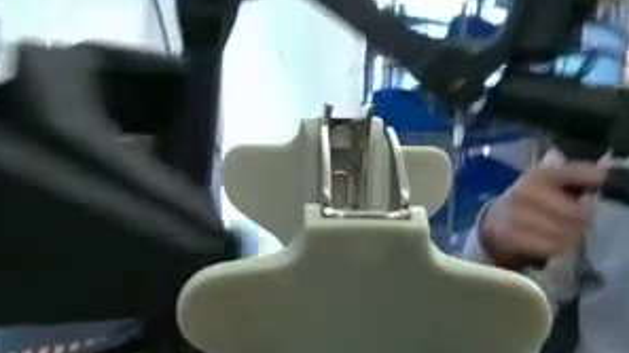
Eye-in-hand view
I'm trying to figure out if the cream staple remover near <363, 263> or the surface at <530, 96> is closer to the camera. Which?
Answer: The cream staple remover near <363, 263>
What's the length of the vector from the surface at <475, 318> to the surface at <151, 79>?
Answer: 16.1 cm
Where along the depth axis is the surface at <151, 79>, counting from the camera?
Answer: 21.4 cm
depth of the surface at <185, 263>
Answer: 11.0 cm
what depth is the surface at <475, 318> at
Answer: 7.5 cm
